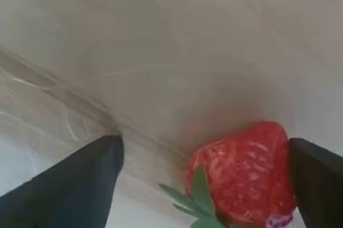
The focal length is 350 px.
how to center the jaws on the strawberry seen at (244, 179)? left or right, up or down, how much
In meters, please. Right 0.009 meters; down 0.001 meters.
